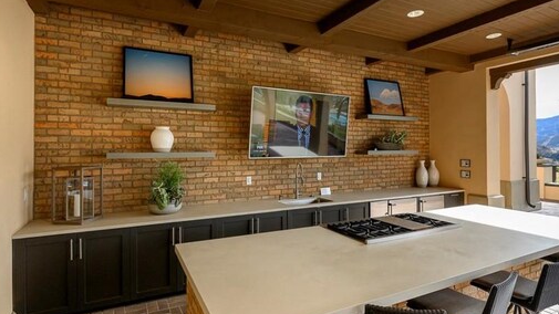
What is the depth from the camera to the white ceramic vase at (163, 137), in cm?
344.3
